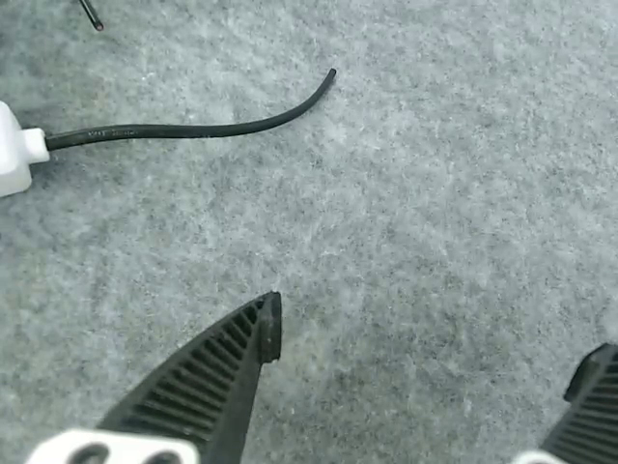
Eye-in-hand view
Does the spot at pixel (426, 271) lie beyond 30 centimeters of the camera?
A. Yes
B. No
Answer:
B
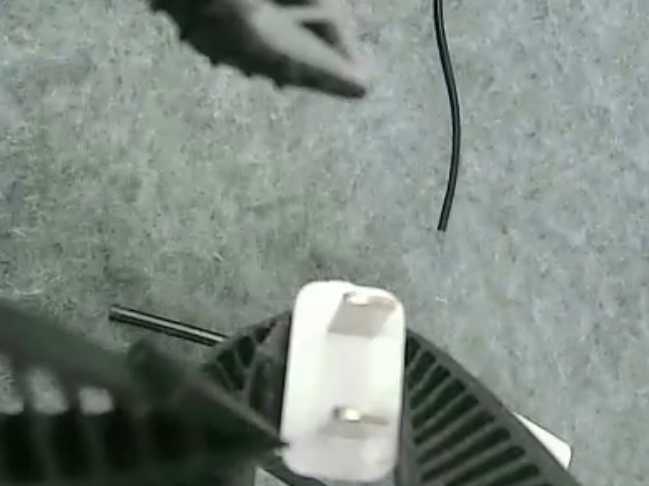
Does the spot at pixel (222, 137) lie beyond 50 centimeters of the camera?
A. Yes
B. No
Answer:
B
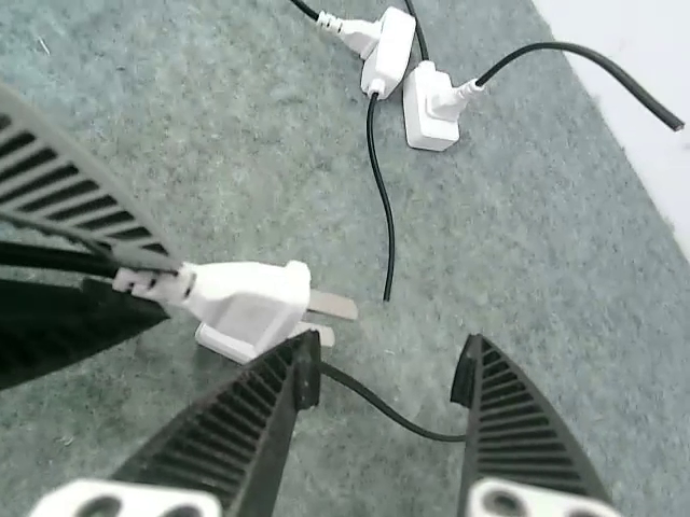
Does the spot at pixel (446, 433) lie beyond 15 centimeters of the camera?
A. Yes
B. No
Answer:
A
